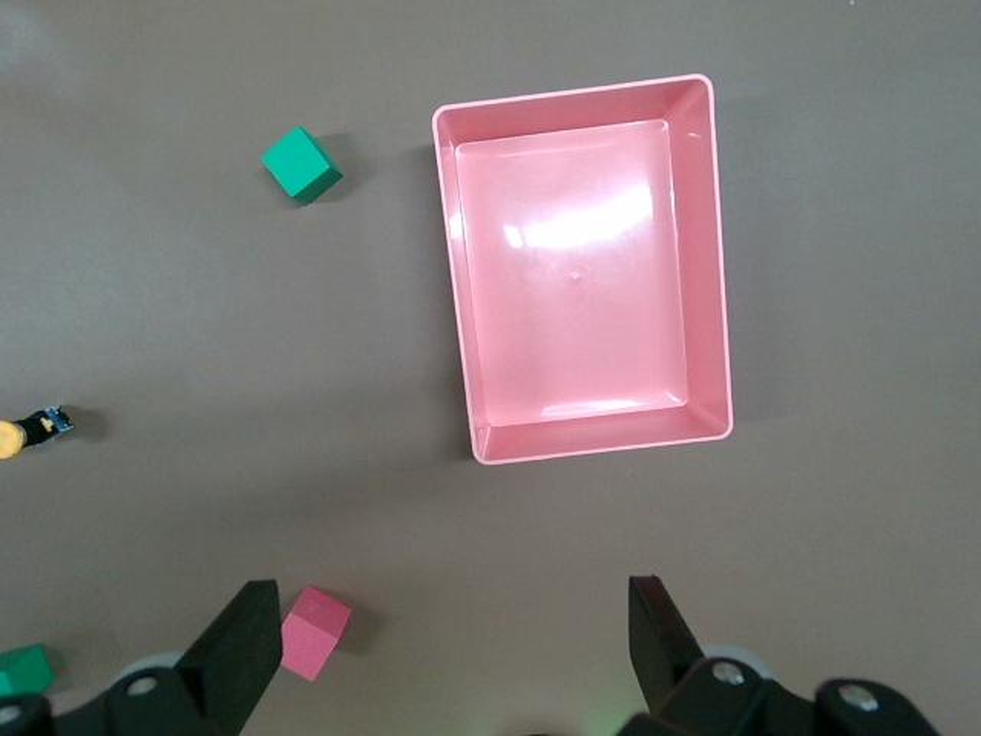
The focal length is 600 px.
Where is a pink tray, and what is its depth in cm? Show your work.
Position in the image: (705, 259)
Endpoints: (570, 93), (613, 449)
Span in pixels = sqrt((613 - 570)^2 + (449 - 93)^2) = 359 px
Actual span ≈ 32.5 cm
Distance from the camera = focal length * actual span / span in pixels = 600 * 32.5 / 359 = 54.3 cm
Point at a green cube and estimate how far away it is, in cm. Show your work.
Position in the image: (299, 164)
Endpoints: (279, 141), (322, 192)
Span in pixels = sqrt((322 - 279)^2 + (192 - 141)^2) = 67 px
Actual span ≈ 6.1 cm
Distance from the camera = focal length * actual span / span in pixels = 600 * 6.1 / 67 = 54.6 cm
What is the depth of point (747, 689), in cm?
9.9
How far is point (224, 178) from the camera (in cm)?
61.3
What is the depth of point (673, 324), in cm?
62.6
